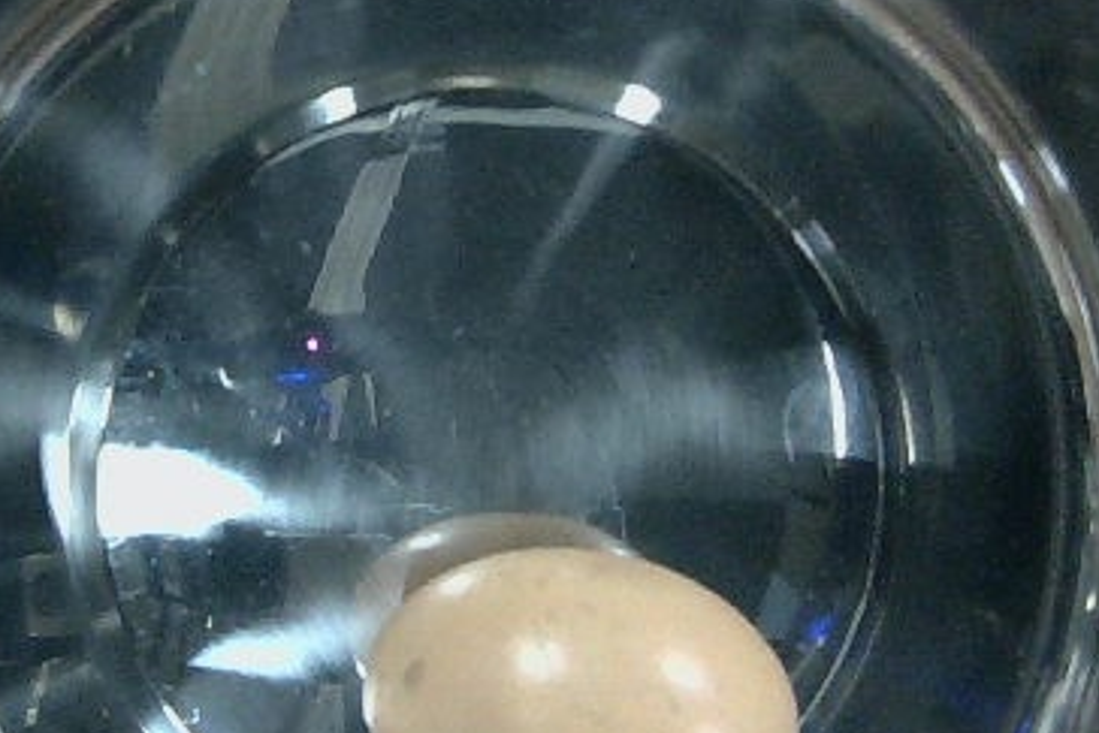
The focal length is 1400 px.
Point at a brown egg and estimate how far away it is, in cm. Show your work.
Location: (581, 707)
Edges: (366, 711), (795, 711)
Span in the image = 795 - 366 = 429 px
Real span: about 6.0 cm
Distance = focal length * real span / span in the image = 1400 * 6.0 / 429 = 19.6 cm
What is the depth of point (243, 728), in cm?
22.3
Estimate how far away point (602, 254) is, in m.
0.233
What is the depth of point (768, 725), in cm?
19.1
